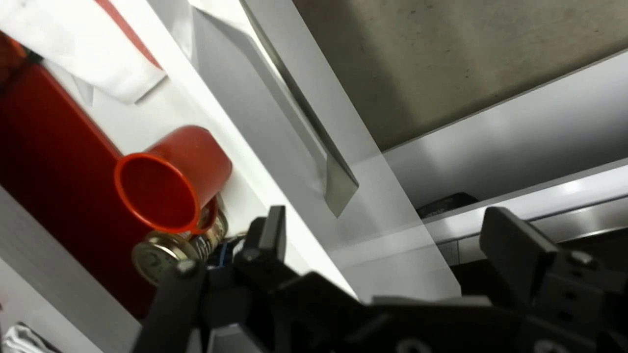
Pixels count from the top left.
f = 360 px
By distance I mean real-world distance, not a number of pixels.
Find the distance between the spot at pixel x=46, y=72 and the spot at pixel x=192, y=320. ~42.1 cm.
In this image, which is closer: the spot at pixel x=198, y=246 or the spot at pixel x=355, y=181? The spot at pixel x=355, y=181.
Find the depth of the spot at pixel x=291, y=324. ~9.4 cm.
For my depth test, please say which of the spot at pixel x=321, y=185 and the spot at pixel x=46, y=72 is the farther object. The spot at pixel x=46, y=72.
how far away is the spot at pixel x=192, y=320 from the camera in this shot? ~8.7 cm.
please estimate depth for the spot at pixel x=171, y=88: ~36.1 cm.
